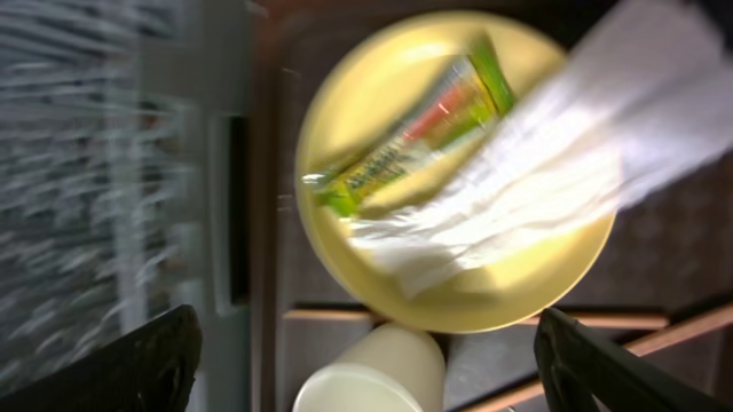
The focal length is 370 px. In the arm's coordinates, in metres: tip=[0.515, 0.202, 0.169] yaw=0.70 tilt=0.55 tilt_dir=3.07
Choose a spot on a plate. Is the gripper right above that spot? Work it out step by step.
Plate: pixel (459, 280)
Where the gripper would land: (463, 246)
Gap right in the image: about -0.003 m
Gap up in the image: about -0.025 m
Image right, in the arm's axes = (cos(yaw), sin(yaw)) = (cos(0.70), sin(0.70)) = (0.765, 0.644)
Image up, in the arm's axes = (-sin(yaw), cos(yaw)) = (-0.644, 0.765)
Move = gap right * image right + gap up * image up = -0.003 * (0.765, 0.644) + (-0.025) * (-0.644, 0.765) = (0.014, -0.021) m
New position = tip + move = (0.515, 0.202) + (0.014, -0.021) = (0.529, 0.181) m
Distance to move = sqrt(0.014^2 + (-0.021)^2) = 0.025 m
Lined up (within 0.02 m)? 0.025 >= 0.02, so no
